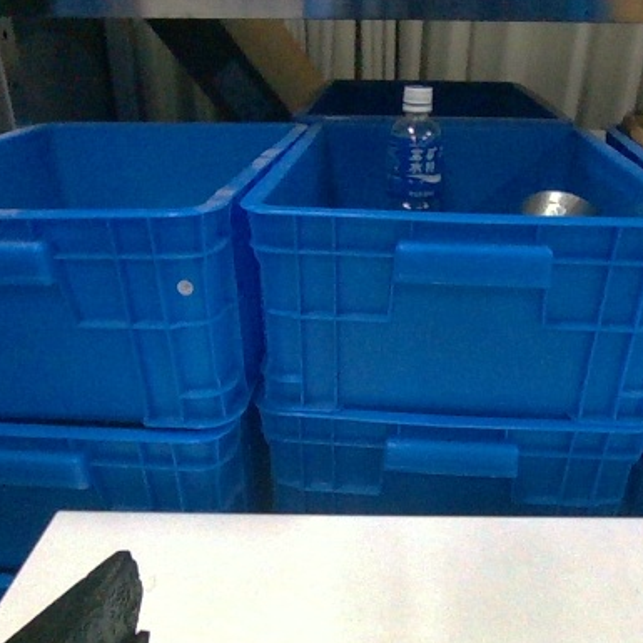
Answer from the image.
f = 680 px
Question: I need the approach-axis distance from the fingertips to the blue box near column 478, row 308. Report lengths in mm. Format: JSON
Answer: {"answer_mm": 364}

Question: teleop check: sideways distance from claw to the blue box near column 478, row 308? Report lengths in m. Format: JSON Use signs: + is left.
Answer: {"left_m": -0.08}

